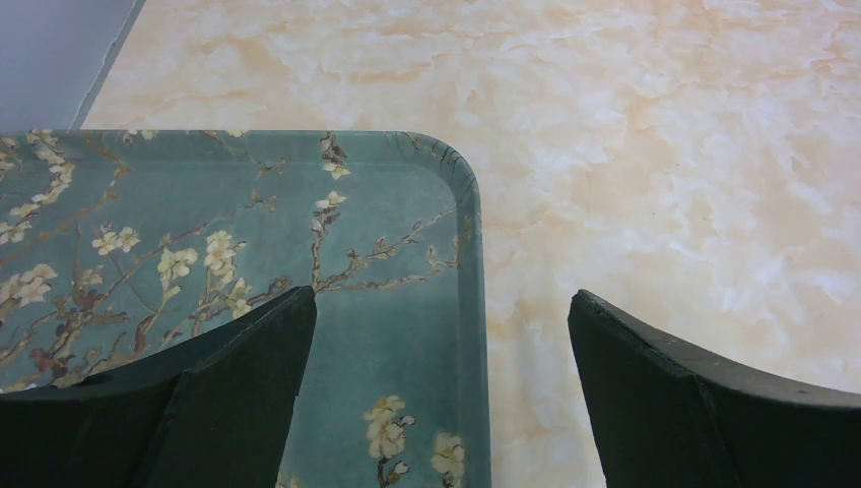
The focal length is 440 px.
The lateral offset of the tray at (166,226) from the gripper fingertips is 5.9 inches to the left.
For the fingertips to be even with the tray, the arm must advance 3.2 inches.
